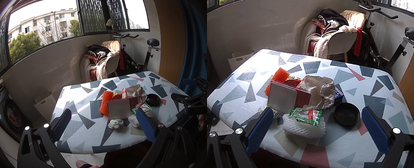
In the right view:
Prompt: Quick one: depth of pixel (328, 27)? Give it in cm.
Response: The depth is 98.2 centimeters.

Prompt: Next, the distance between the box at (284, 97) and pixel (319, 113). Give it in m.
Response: Just about 0.130 meters.

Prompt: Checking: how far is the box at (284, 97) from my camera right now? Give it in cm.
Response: The depth is 35.8 centimeters.

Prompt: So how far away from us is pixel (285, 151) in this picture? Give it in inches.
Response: 10.6 inches, roughly.

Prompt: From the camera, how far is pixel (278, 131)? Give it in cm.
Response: I'd say 31.8 centimeters.

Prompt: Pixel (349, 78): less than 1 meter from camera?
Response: yes

